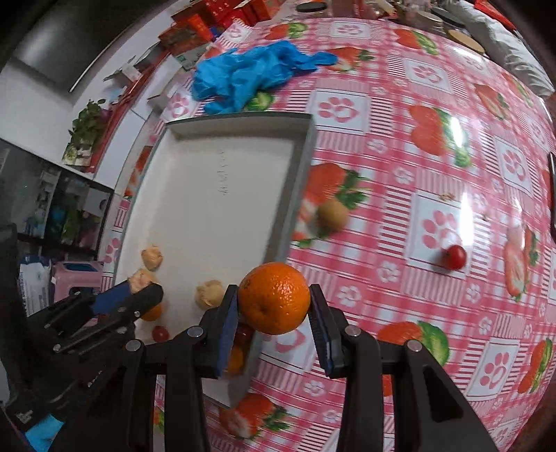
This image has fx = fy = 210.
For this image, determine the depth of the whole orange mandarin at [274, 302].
9.8 centimetres
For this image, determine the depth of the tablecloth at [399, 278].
16.2 centimetres
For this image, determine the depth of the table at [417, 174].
17.1 centimetres
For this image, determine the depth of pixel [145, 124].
120.3 centimetres
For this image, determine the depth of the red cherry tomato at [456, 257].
13.2 centimetres
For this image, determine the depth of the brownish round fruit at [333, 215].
17.1 centimetres
